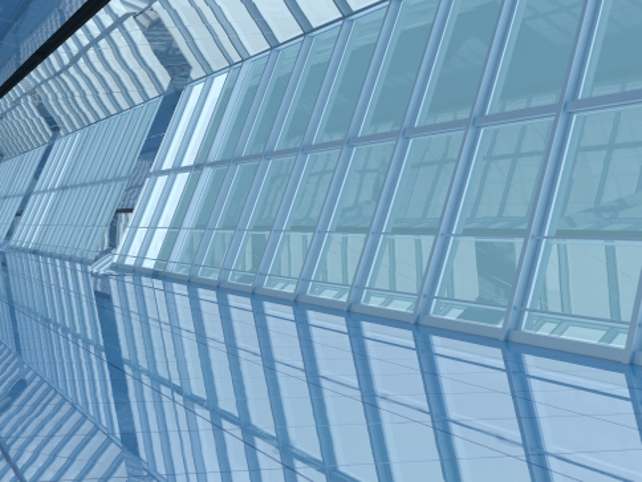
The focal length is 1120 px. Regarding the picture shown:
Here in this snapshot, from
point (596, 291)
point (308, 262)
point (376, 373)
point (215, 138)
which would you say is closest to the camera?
point (376, 373)

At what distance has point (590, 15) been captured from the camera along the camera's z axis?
11.6m

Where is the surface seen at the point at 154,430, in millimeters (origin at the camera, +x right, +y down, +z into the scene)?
(-749, 811, 5810)

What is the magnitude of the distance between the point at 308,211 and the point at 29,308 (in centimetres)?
2164

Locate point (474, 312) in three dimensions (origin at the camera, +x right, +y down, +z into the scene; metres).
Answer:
(4.75, 2.12, 36.89)

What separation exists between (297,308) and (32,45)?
6.49 m

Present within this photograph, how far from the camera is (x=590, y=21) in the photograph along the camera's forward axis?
38.2 ft

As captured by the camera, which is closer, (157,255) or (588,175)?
(157,255)

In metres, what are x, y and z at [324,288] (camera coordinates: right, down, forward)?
(0.12, 1.25, 34.26)

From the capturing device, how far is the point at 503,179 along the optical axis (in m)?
38.0

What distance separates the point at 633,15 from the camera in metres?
43.7

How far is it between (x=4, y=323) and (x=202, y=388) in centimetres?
491

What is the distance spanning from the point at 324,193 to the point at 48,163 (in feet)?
41.0

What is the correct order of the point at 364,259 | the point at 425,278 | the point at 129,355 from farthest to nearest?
the point at 364,259 > the point at 425,278 > the point at 129,355

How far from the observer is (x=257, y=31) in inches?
770

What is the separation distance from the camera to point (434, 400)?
7.06 metres

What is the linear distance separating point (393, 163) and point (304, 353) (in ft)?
19.9

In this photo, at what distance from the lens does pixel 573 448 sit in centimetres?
557

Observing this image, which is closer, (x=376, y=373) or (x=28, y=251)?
(x=376, y=373)

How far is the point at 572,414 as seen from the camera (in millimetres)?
6599

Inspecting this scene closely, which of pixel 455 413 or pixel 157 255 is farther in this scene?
pixel 157 255

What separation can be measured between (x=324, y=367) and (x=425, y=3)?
105 ft

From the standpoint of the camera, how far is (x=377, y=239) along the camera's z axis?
49.7ft
